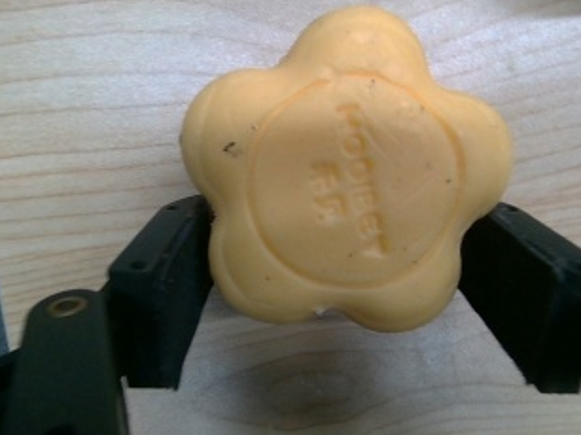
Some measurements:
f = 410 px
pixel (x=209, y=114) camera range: 7.3cm.
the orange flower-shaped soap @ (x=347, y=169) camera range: 7.2cm.
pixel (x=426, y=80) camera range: 6.6cm.
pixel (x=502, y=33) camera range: 10.2cm.
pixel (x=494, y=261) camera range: 7.9cm.
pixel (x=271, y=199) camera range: 7.3cm.
